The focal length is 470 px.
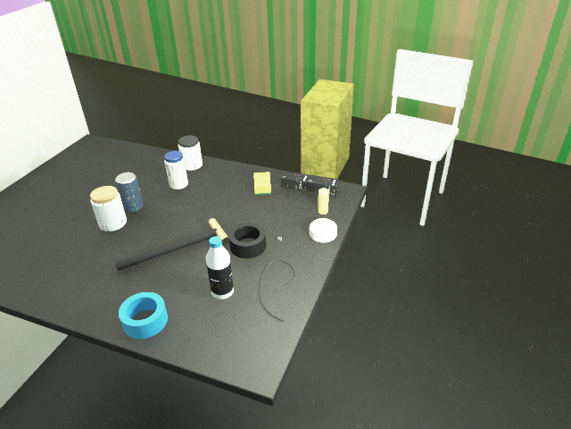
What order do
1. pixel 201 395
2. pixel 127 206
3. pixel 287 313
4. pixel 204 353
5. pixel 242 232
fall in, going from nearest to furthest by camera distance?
pixel 204 353 < pixel 287 313 < pixel 242 232 < pixel 127 206 < pixel 201 395

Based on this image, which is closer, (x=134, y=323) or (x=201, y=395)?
(x=134, y=323)

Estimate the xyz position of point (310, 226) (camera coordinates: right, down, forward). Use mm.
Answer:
(75, 37, 1452)

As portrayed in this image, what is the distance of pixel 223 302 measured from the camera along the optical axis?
1256mm

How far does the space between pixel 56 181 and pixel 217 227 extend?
71.1 centimetres

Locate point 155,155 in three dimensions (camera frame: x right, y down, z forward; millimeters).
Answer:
(-518, -237, 1892)

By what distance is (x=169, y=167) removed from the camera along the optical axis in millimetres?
1629

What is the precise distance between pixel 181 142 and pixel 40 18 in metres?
0.68

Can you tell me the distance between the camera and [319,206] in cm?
154.1

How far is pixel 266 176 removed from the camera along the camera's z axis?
1.67 m

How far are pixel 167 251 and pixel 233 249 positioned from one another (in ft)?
0.65

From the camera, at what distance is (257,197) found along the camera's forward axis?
1.64 metres

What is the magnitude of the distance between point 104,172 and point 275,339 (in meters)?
1.02

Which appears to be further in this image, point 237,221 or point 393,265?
point 393,265

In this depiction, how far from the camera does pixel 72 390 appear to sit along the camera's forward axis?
1964mm

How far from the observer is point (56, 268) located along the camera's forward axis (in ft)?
4.51

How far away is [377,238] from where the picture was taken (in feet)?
8.85
